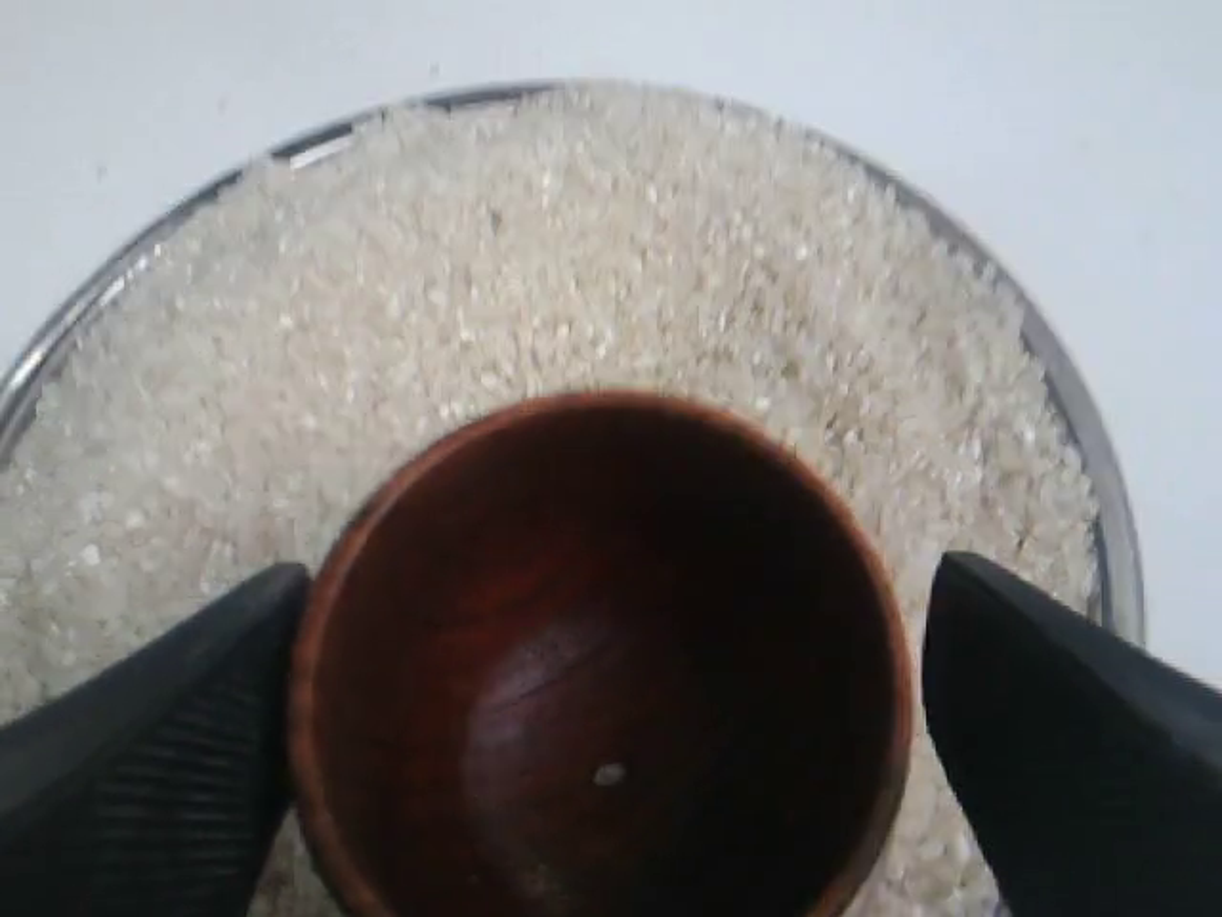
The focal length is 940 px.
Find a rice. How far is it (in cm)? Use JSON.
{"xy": [592, 237], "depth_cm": 21.6}
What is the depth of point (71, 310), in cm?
21.2
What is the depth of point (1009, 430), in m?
0.19
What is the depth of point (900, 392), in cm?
19.6
